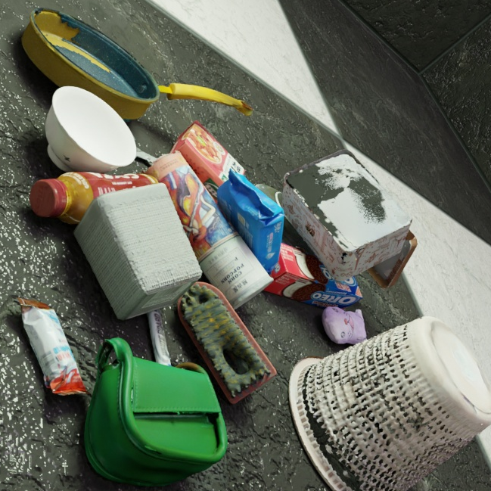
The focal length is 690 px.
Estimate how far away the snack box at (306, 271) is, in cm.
107.2
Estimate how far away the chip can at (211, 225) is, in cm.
91.0
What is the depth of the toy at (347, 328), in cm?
108.1
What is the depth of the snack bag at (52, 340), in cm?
62.9
